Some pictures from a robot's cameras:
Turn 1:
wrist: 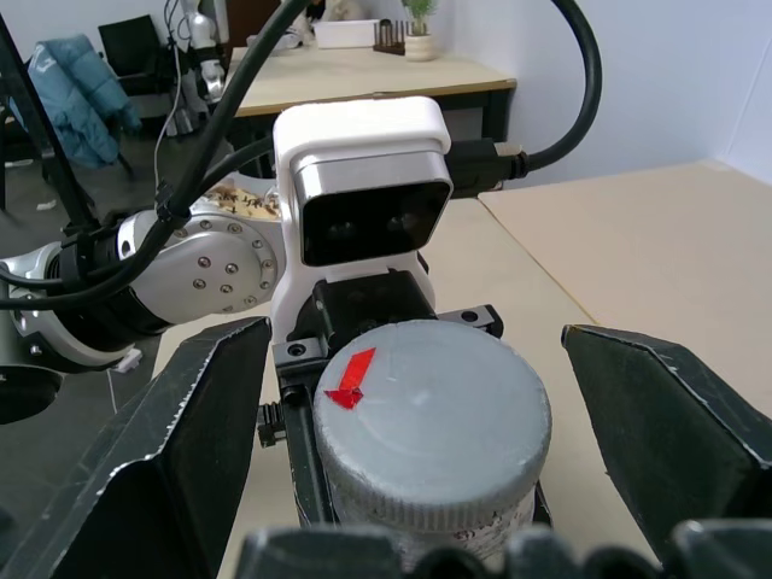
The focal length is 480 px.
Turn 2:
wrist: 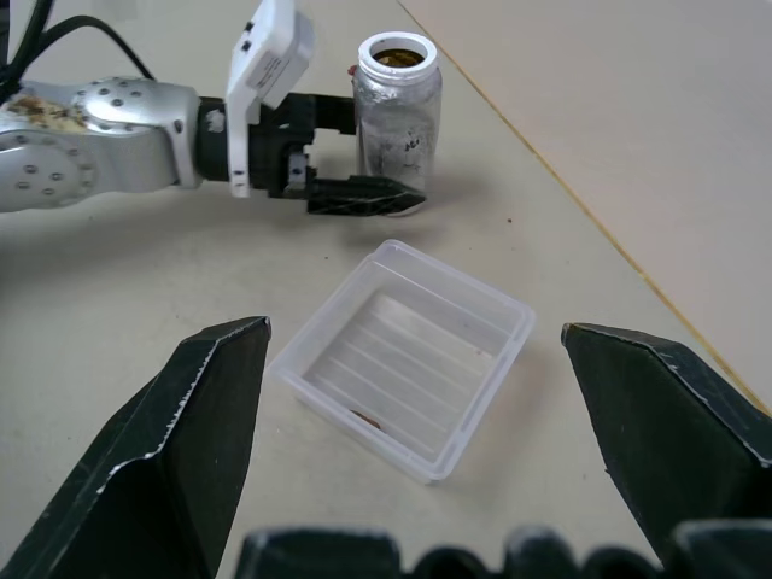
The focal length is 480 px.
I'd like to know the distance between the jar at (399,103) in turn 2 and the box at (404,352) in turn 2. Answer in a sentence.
Measured point to point, the jar at (399,103) in turn 2 and the box at (404,352) in turn 2 are 152 millimeters apart.
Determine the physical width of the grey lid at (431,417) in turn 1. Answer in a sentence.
A gripper closing on the grey lid at (431,417) in turn 1 needs an opening of about 42 millimeters.
